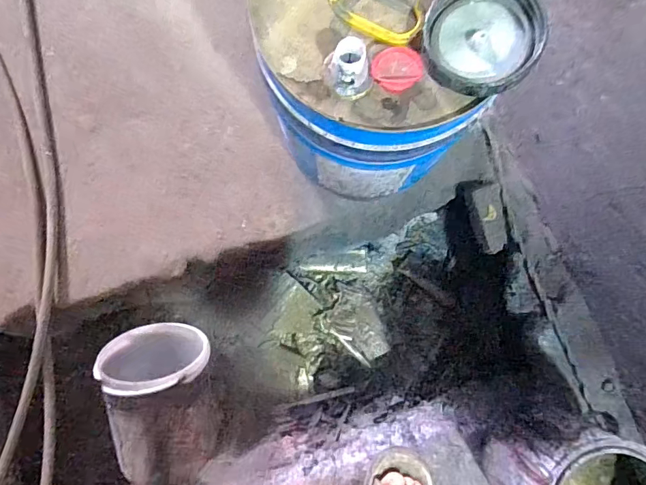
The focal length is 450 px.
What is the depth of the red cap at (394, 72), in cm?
39.4
